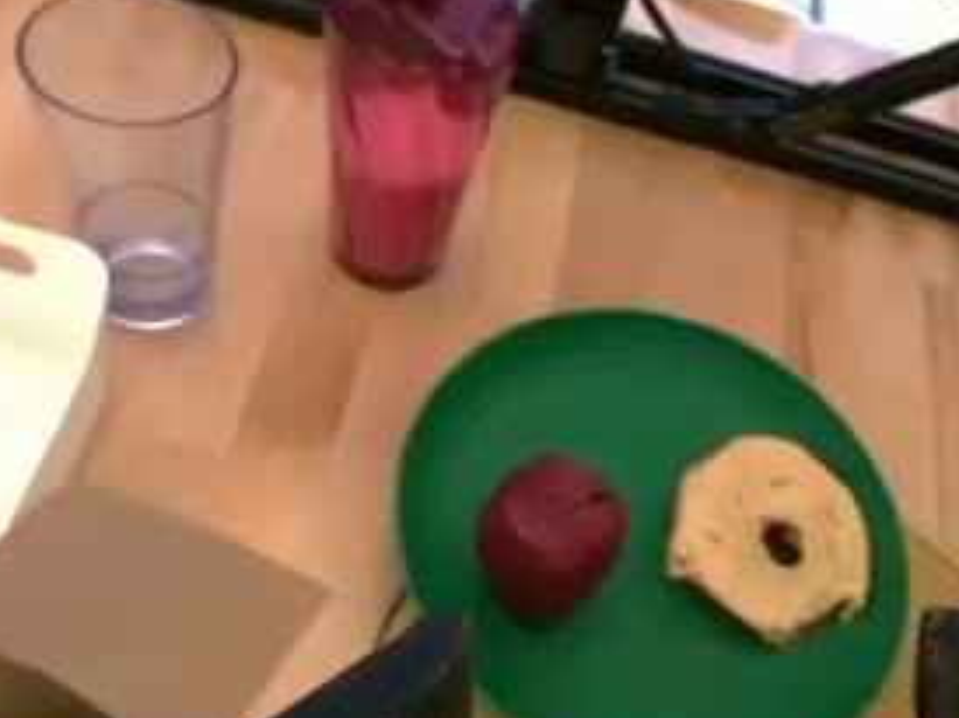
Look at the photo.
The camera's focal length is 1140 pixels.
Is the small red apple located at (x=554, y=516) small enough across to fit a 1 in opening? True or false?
false

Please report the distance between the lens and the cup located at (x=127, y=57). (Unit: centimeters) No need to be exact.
51 cm

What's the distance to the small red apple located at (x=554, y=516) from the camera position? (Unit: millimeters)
467 mm

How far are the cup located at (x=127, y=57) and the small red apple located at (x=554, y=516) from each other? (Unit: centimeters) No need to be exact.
29 cm

